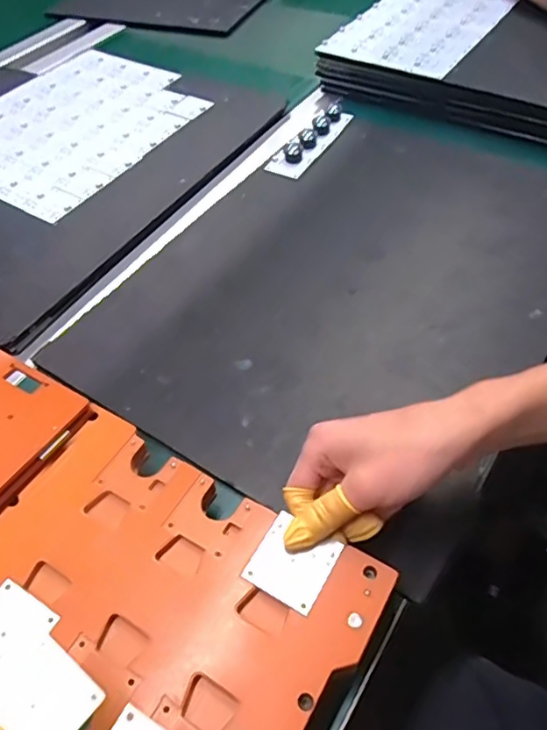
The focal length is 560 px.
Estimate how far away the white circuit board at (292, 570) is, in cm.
33.2
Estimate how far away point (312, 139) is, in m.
0.655
